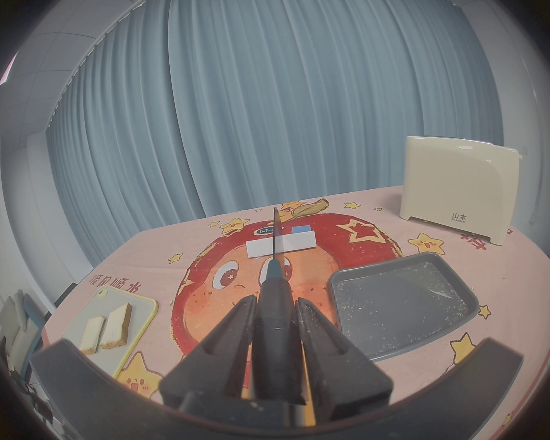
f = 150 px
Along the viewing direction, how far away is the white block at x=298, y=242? 10 inches
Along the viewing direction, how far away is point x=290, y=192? 38 inches
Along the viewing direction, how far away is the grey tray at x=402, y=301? 5 inches
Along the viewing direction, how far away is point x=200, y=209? 41 inches
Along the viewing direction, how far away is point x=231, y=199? 39 inches
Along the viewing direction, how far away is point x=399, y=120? 26 inches
